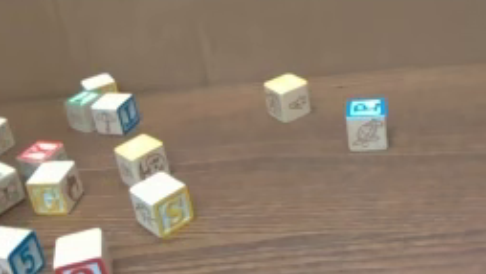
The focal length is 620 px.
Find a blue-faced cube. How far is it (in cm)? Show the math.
Location: (366, 110)
Opposite edges: (367, 98), (367, 150)
Size in pixels = 150 - 98 = 52 px
Real size ≈ 4.0 cm
Distance from the camera = focal length × real size / size in pixels = 620 × 4.0 / 52 = 47.7 cm
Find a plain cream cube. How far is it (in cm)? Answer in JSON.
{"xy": [286, 91], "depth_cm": 54.2}
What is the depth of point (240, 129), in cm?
55.7
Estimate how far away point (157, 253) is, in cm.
41.6
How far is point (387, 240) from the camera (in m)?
0.39
